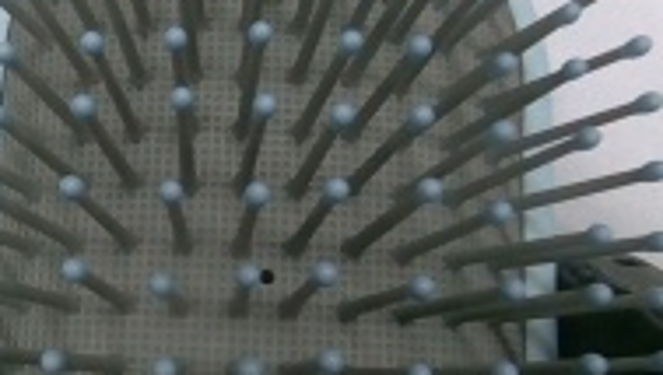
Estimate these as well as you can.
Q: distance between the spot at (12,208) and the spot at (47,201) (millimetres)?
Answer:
11 mm
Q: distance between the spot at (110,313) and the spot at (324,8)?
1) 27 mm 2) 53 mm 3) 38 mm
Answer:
3
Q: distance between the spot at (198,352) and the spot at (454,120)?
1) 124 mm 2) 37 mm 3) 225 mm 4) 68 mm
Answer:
2
